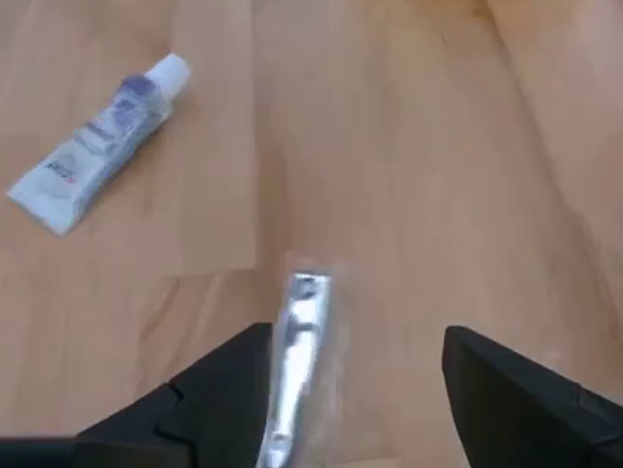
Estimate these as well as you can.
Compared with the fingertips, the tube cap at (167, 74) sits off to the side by 8.5 cm to the left.
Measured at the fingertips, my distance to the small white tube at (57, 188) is 17.6 cm.
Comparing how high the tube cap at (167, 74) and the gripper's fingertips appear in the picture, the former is higher.
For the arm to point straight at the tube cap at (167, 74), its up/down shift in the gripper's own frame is 5.6 cm up.
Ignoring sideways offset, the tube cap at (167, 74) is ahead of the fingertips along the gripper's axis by 15.6 cm.
